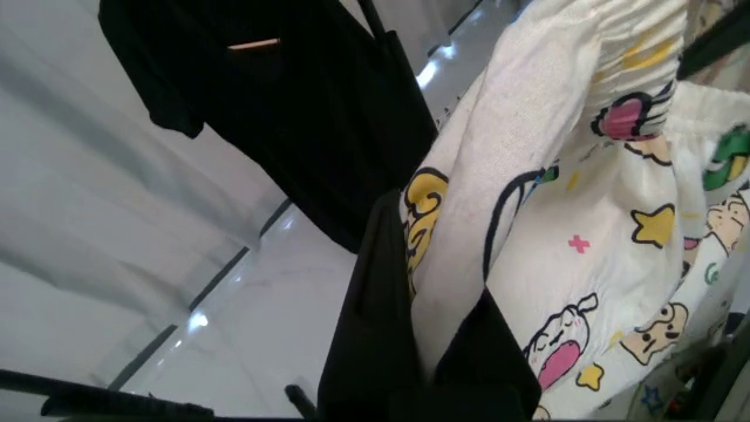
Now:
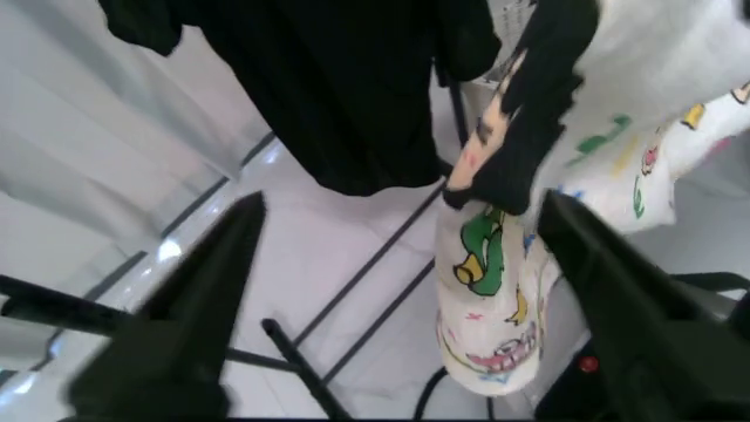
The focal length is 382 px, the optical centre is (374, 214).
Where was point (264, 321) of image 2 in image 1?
[288, 388]
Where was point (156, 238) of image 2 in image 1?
[185, 311]
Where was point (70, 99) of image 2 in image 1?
[104, 194]
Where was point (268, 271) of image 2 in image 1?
[290, 336]
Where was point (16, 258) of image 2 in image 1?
[59, 342]
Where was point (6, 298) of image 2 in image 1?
[45, 398]
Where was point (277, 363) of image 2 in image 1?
out of view
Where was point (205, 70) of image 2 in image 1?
[221, 153]
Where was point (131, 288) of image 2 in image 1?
[164, 361]
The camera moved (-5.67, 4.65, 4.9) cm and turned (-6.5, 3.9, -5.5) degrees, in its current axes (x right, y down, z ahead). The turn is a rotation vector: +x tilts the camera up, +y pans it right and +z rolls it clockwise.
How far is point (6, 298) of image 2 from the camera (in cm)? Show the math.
Match in image 1: (45, 398)
Lens distortion: too large to triangulate
Depth ~ 45.0 cm
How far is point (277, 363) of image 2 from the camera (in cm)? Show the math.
Match in image 1: out of view, so can't triangulate
Depth ~ 91.4 cm
